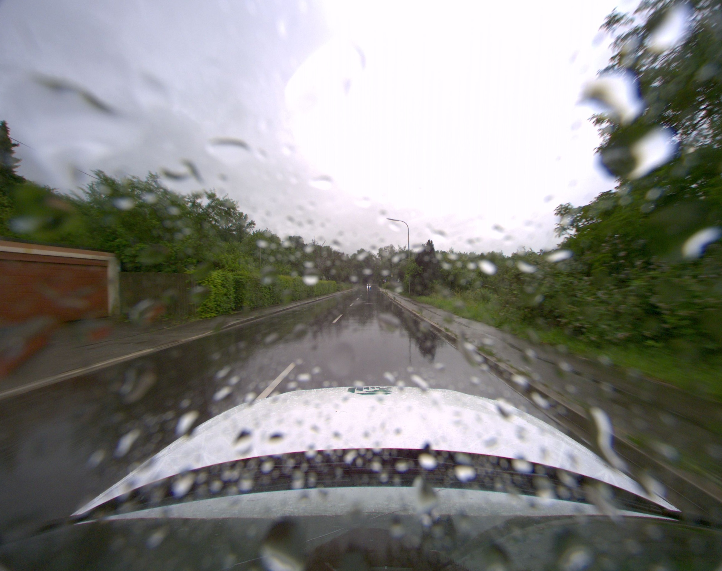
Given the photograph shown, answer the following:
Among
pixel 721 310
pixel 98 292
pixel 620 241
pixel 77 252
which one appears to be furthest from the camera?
pixel 98 292

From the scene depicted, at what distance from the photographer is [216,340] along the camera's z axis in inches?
479

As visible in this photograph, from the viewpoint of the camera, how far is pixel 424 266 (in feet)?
85.1

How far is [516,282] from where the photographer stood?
10376mm

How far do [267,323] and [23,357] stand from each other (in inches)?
502

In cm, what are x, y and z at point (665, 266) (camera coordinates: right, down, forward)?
(650, -37, 588)

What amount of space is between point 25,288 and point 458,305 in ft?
58.3

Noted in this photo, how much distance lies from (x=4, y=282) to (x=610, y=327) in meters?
16.5

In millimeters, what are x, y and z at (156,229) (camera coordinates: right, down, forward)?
(-9663, -2458, 12456)

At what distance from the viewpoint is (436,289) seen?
71.1 ft

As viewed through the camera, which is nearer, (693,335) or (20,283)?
(693,335)

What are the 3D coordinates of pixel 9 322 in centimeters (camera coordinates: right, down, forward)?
(-1105, 119, 838)

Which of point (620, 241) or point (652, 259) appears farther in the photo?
point (620, 241)

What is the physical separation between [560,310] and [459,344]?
101 inches

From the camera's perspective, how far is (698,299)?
4293 millimetres

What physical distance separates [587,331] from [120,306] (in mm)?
16661

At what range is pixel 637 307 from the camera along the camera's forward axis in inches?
216

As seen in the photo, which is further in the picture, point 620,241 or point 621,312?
point 620,241

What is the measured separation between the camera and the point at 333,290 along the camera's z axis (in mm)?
48765

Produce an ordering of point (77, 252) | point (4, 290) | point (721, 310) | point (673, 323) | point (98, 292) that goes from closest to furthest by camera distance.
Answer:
point (721, 310)
point (673, 323)
point (4, 290)
point (77, 252)
point (98, 292)

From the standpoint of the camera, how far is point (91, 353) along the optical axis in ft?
19.5

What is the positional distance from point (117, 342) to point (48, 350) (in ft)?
3.82

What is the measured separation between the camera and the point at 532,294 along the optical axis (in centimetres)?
816
